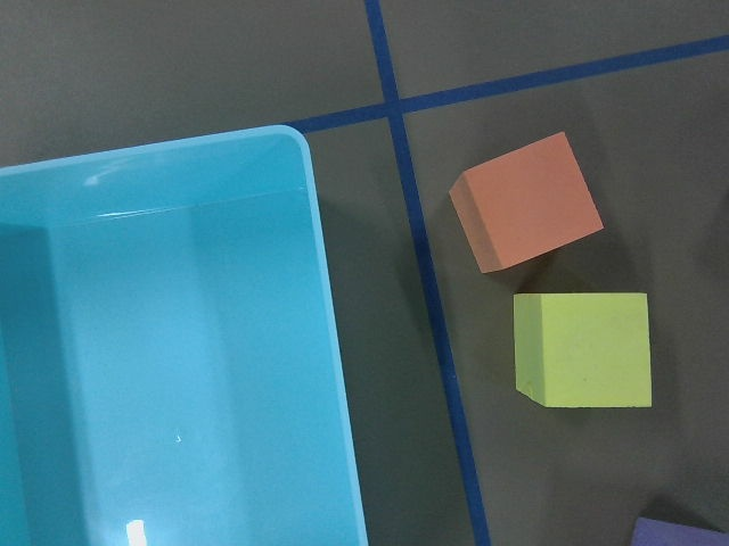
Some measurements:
The distance from the camera to the teal box at x=171, y=341 is 14.0 in.
Measured from the camera, the point at x=57, y=348 is 14.0 in away.
The distance from the camera to the point at x=378, y=308 is 14.1 in.
Relative to the camera, the point at x=588, y=33 sits at a depth of 14.3 in.
The distance from the camera to the point at x=170, y=460 is 13.9 in.
From where the picture was taken, the point at x=467, y=504 is about 13.9 in away.
In this image, the depth of the point at x=342, y=82 is roughly 14.2 in.
The distance from the camera to the point at x=181, y=395 is 13.9 in.
